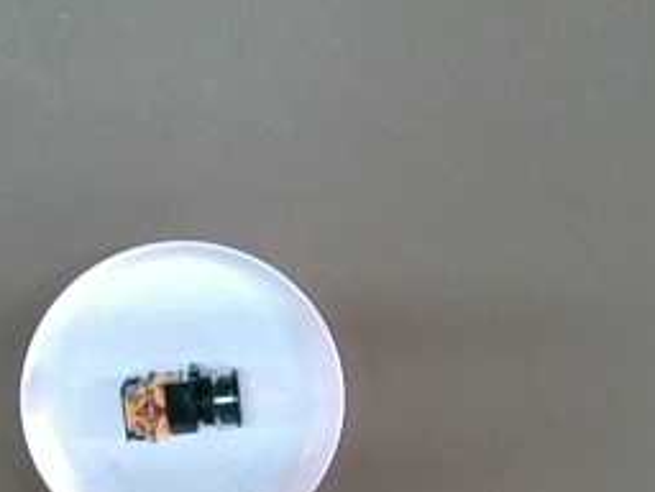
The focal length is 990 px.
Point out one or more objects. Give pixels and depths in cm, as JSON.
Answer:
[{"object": "orange switch", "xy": [177, 401], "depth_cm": 54.1}]

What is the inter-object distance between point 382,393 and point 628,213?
6.84 inches

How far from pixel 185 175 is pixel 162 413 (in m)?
0.134

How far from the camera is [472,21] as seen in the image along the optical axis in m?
0.580

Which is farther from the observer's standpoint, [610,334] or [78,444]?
[610,334]

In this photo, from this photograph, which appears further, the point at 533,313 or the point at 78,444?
the point at 533,313

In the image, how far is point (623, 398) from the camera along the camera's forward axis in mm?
611

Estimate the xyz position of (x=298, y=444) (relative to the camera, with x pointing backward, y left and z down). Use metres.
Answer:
(-0.579, 0.018, 0.117)

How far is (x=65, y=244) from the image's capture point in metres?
0.555

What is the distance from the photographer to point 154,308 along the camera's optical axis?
562 millimetres

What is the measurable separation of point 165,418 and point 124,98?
0.586ft

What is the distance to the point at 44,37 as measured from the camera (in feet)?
1.790

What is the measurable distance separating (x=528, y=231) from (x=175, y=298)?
206mm

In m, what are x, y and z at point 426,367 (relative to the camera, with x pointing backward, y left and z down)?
(-0.592, -0.057, 0.073)

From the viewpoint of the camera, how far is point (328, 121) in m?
0.572

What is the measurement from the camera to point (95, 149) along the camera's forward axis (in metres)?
0.554

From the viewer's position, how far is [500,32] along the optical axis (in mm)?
582

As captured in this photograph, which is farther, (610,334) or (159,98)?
(610,334)
